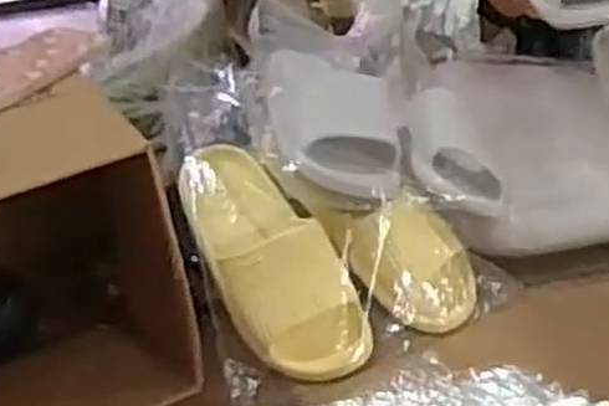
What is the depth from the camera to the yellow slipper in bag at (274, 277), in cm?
83.1
